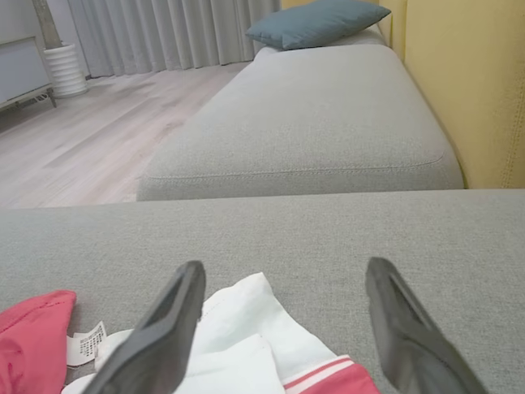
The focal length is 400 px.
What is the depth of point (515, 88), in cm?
49.4
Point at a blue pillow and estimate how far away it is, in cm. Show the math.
Pixel: (309, 26)
Edges: (256, 40), (379, 6)
Size in pixels = sqrt((379 - 256)^2 + (40 - 6)^2) = 128 px
Actual size: about 52.7 cm
Depth = focal length * actual size / size in pixels = 400 * 52.7 / 128 = 164.7 cm
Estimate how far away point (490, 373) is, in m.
0.232
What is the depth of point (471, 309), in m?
0.273
